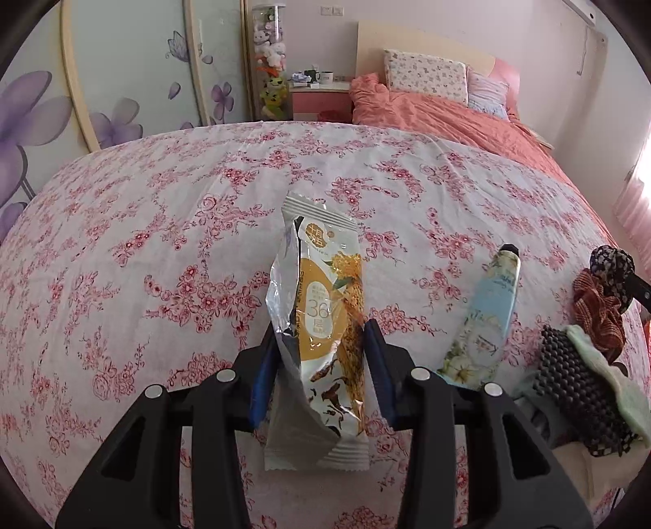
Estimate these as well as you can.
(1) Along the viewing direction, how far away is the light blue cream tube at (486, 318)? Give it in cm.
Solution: 11.9cm.
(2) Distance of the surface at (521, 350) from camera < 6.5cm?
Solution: Nope.
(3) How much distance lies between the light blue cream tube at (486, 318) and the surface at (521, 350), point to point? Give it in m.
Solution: 0.042m.
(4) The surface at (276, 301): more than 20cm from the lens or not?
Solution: Nope.
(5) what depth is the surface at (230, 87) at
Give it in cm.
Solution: 138.4cm.
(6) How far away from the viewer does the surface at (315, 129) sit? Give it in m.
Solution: 0.289m.
